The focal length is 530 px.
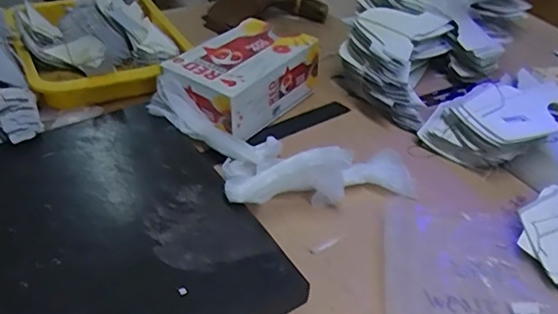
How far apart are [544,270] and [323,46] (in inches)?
16.45

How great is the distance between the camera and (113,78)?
1.880 feet

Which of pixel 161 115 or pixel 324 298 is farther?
pixel 161 115

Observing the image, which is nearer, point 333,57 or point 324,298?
point 324,298

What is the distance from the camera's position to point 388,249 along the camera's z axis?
45.5cm

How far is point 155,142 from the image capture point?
1.768 ft

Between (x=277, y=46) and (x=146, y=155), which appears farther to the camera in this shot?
(x=277, y=46)

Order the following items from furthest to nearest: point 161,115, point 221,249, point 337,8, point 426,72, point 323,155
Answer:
point 337,8, point 426,72, point 161,115, point 323,155, point 221,249

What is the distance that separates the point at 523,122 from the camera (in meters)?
0.564

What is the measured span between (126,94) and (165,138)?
3.91 inches

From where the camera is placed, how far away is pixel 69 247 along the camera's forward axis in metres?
0.428

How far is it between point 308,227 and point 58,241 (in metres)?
0.215

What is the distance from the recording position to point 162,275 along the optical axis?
409mm

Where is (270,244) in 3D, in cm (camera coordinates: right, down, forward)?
(-0.7, 7.3, 44.0)

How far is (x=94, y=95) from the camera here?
0.583 m

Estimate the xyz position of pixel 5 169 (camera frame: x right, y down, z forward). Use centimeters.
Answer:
(-24.8, 1.1, 47.9)

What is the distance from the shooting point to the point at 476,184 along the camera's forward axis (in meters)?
0.545

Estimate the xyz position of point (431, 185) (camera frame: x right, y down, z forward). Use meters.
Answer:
(0.153, 0.029, 0.530)

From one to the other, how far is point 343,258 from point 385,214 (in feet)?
0.191

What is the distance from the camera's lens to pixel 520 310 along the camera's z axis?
1.394 ft

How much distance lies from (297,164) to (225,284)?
0.126 metres

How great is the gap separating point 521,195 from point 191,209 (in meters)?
0.337

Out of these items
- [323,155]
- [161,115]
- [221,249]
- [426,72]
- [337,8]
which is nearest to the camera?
[221,249]
